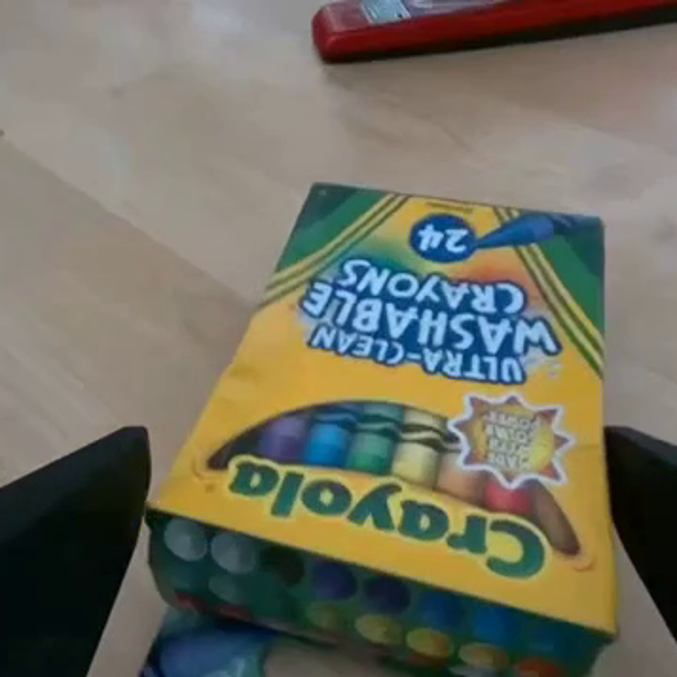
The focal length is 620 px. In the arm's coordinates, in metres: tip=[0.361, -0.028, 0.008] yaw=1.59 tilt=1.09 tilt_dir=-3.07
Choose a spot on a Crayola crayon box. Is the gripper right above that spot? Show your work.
Crayola crayon box: pixel (380, 512)
Going straight down, the gripper lands at: (374, 447)
Gap right in the image ≈ 0.000 m
Gap up in the image ≈ -0.015 m
Image right, in the arm's axes = (cos(yaw), sin(yaw)) = (cos(1.59), sin(1.59)) = (-0.019, 1.000)
Image up, in the arm's axes = (-sin(yaw), cos(yaw)) = (-1.000, -0.019)
Move = gap right × image right + gap up × image up = 0.000 × (-0.019, 1.000) + (-0.015) × (-1.000, -0.019) = (0.015, 0.000) m
Target = tip + move = (0.361, -0.028) + (0.015, 0.000) = (0.376, -0.028) m
Distance to move = √(0.015² + 0.000²) = 0.015 m
Lined up (within 0.02 m)? 0.015 < 0.02, so yes
